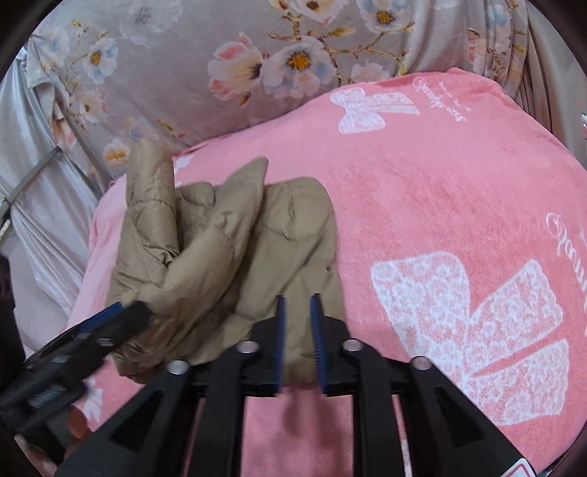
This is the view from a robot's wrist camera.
How far from the pink blanket at (422, 191) is pixel (275, 160) in metres? A rough figure will do. Number only.
0.30

How far from pixel (359, 291) is pixel (321, 177) in metres? A rough figure will do. Number only.
0.22

How far from pixel (341, 173) is pixel (410, 190) in metres? A rough figure will do. Number only.
0.12

How far from pixel (251, 392) is pixel (227, 136) in metres? A rough figure will do. Number only.
0.77

Could you estimate how far the pink blanket at (422, 191) is from the camera in metres? A rough figure will do. Number only.
0.27

Which lies at a shorter distance from the camera: pixel (251, 392) or pixel (410, 190)?
pixel (251, 392)

